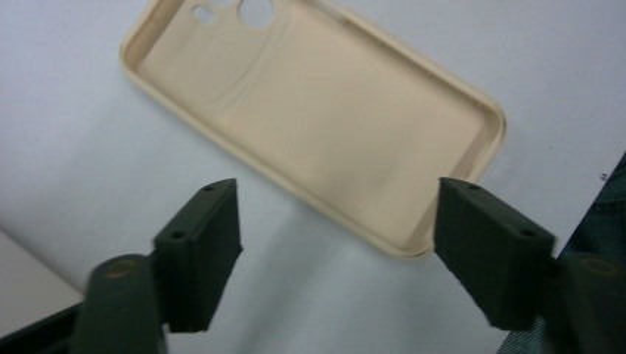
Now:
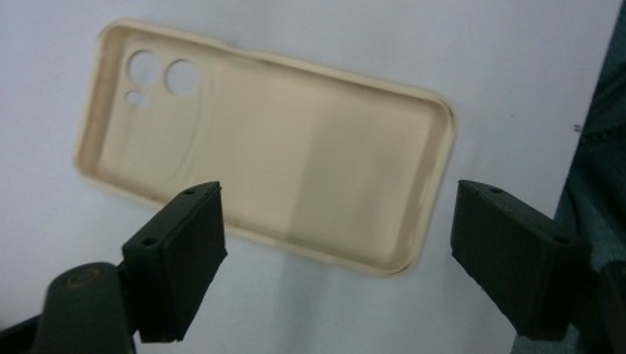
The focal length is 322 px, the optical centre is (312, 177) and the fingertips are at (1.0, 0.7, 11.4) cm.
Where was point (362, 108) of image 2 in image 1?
[421, 93]
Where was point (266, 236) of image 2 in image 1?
[285, 178]
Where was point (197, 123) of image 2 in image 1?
[256, 57]
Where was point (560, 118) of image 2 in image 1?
[591, 164]
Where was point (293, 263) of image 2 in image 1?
[304, 214]
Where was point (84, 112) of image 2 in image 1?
[148, 9]
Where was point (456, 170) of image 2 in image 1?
[488, 181]
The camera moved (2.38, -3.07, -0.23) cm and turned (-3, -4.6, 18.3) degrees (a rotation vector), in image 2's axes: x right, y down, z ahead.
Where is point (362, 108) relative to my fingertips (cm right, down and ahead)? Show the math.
Match in image 1: (421, 93)
Lens distortion: small
Corrected for the turn = (421, 93) rotated by (3, 4.6, -18.3) degrees = (416, 37)
Shift in y = 37 − 108 = -71 px
Pixels from centre = 37 − 177 = -140 px
Depth = (focal length × move down − pixels from centre × move ahead) ÷ shift = (322 × (-3.07) − (-140) × (-0.23)) ÷ (-71) = (-988.54 − 32.2) ÷ (-71) = -1020.74 ÷ (-71) = 14.4 cm
Right of the camera = (x − centre x) × depth ÷ focal length = (362 − 312) × 14.4 ÷ 322 = 2.2 cm
Down from the camera = (y − centre y) × depth ÷ focal length = (108 − 177) × 14.4 ÷ 322 = -3.1 cm
Offset = (right, down, depth) − fingertips = (2.2, -3.1, 14.4) − (1.0, 0.7, 11.4) = (1.2, -3.8, 3.0) cm
Would the fingertips close on that exact spot? no
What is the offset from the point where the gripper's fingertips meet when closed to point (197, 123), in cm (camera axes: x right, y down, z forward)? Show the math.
Match in image 1: (256, 57)
Lens distortion: small
Corrected for the turn = (256, 57) rotated by (3, 4.6, -18.3) degrees = (244, 60)
Shift in y = 60 − 123 = -63 px
Pixels from centre = 60 − 177 = -117 px
Depth = (focal length × move down − pixels from centre × move ahead) ÷ shift = (322 × (-3.07) − (-117) × (-0.23)) ÷ (-63) = (-988.54 − 26.91) ÷ (-63) = -1015.45 ÷ (-63) = 16.1 cm
Right of the camera = (x − centre x) × depth ÷ focal length = (197 − 312) × 16.1 ÷ 322 = -5.8 cm
Down from the camera = (y − centre y) × depth ÷ focal length = (123 − 177) × 16.1 ÷ 322 = -2.7 cm
Offset = (right, down, depth) − fingertips = (-5.8, -2.7, 16.1) − (1.0, 0.7, 11.4) = (-6.8, -3.4, 4.7) cm
Would the fingertips close on that exact spot? no
